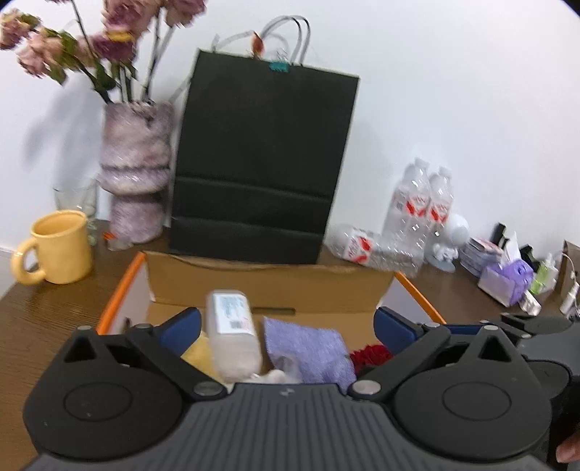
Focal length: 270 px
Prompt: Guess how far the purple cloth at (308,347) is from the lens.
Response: Looking through the camera, the purple cloth at (308,347) is about 0.278 metres away.

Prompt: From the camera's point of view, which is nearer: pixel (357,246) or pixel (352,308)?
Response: Between pixel (357,246) and pixel (352,308), the lens is nearest to pixel (352,308).

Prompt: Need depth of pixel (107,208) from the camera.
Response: The camera's distance to pixel (107,208) comes out to 0.464 metres.

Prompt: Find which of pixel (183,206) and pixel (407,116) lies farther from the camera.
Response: For pixel (183,206) versus pixel (407,116), the deeper object is pixel (407,116).

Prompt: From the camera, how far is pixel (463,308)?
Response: Pixel (463,308) is at a depth of 0.425 metres.

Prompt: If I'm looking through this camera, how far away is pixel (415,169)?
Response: Measured from the camera, pixel (415,169) is 0.510 metres away.

